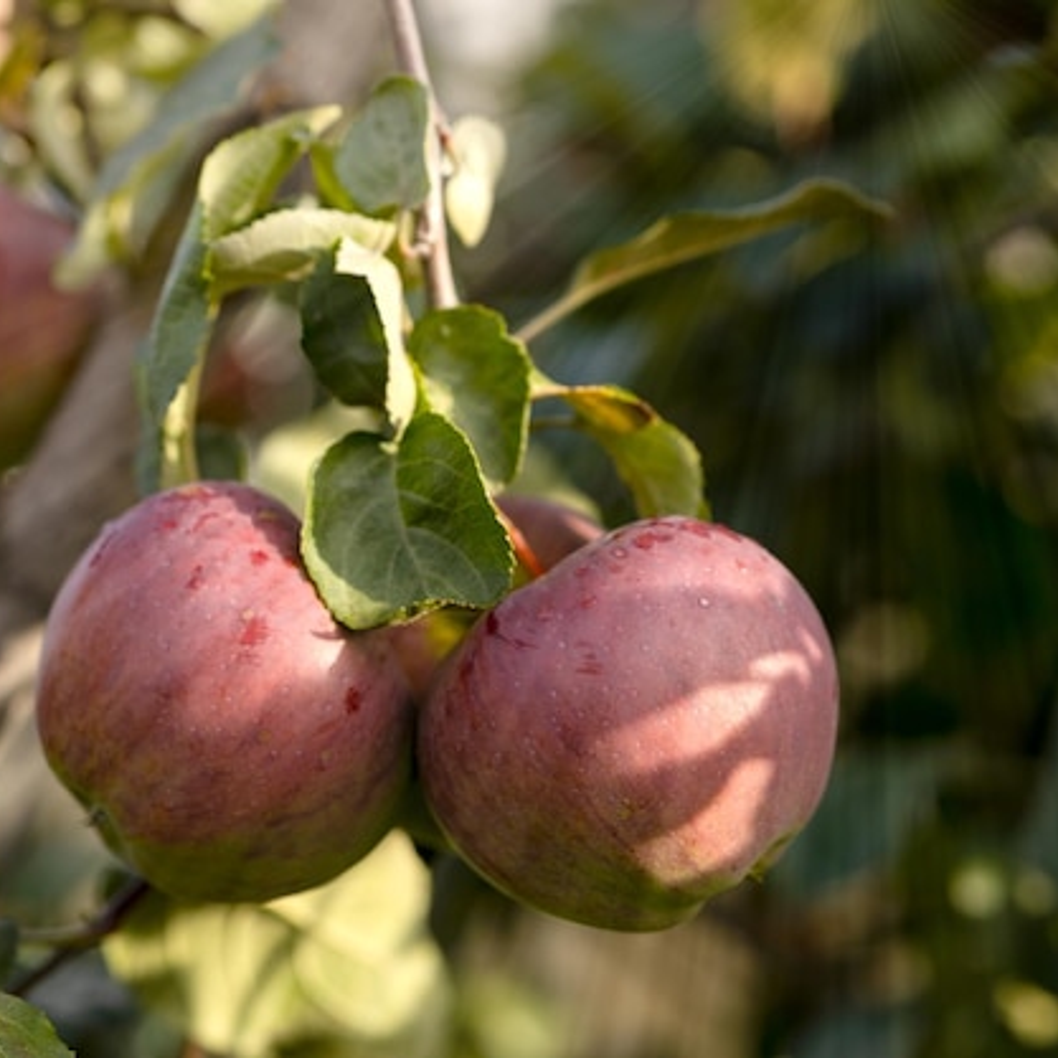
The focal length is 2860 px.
In terms of distance to the camera, between the apple cluster @ column 496, row 734 and the sunlit leaf @ column 163, row 156 the larger belongs to the sunlit leaf.
In terms of distance to the camera, between the green leaf @ column 704, row 242 and the ripe red apple @ column 222, row 701 the larger belongs to the green leaf.
Judging from the image, the apple cluster @ column 496, row 734 is about 0.13 meters long.
